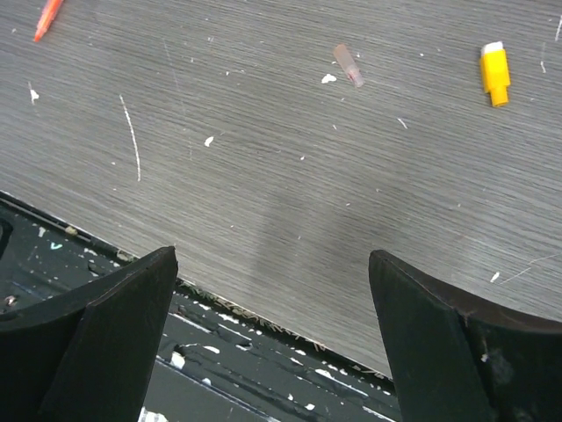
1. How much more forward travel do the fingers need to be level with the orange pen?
10.4 inches
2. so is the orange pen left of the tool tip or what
yes
